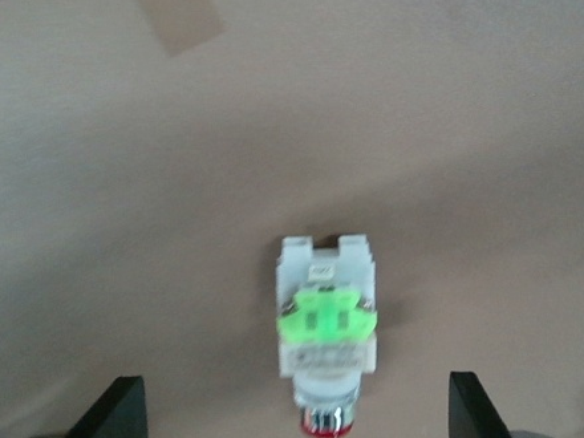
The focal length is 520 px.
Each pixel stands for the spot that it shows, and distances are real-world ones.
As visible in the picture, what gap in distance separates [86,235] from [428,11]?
0.514ft

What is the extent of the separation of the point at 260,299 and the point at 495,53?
0.444 ft

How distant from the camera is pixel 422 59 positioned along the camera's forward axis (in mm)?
187

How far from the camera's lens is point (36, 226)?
20.9 cm

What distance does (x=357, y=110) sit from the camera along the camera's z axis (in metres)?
0.193

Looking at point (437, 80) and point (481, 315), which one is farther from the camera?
point (481, 315)

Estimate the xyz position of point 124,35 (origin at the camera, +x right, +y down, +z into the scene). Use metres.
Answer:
(-0.060, -0.066, 0.185)

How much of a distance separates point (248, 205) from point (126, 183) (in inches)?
1.86

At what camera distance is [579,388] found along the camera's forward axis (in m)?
0.233

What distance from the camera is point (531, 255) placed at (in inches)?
8.34

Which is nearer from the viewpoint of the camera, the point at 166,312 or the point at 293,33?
the point at 293,33

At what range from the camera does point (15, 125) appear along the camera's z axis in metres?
0.196

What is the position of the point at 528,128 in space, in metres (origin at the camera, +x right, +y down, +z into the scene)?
(0.094, -0.036, 0.194)

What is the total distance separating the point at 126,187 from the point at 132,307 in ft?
0.168

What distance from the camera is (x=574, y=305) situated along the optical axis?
0.220 m

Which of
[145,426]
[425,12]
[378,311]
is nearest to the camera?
[145,426]

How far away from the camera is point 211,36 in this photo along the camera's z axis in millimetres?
185

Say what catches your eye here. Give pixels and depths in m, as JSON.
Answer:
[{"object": "red button", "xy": [325, 341], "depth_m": 0.195}]
